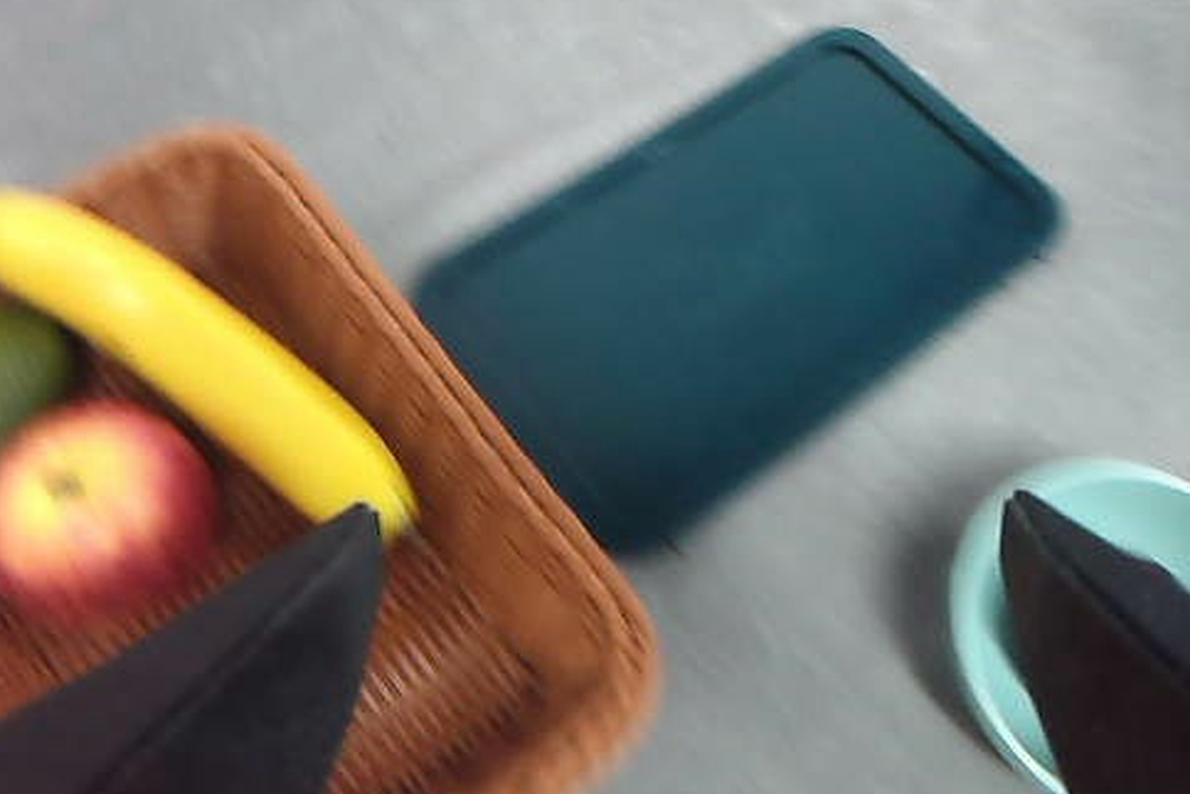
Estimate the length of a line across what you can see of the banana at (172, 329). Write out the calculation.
Physical size: about 4.1 cm
Endpoints: (138, 377), (203, 287)
Size in pixels = sqrt((203 - 138)^2 + (377 - 287)^2) = 111 px
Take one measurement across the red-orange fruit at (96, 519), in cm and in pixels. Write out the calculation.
Physical size: about 6.6 cm
Endpoints: (55, 411), (128, 603)
Size in pixels = sqrt((128 - 55)^2 + (603 - 411)^2) = 205 px
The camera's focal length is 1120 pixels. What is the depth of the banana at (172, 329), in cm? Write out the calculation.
Distance from the camera = focal length * physical size / size in pixels = 1120 * 4.1 / 111 = 41.4 cm
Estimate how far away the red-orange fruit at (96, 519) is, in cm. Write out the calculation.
Distance from the camera = focal length * physical size / size in pixels = 1120 * 6.6 / 205 = 36.1 cm
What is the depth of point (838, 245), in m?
0.506
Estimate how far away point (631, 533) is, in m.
0.426
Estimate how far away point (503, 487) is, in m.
0.373
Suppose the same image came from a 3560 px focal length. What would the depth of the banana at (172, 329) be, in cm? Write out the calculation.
Distance from the camera = focal length * physical size / size in pixels = 3560 * 4.1 / 111 = 131.5 cm
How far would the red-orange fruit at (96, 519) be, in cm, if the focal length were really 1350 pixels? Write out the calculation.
Distance from the camera = focal length * physical size / size in pixels = 1350 * 6.6 / 205 = 43.5 cm
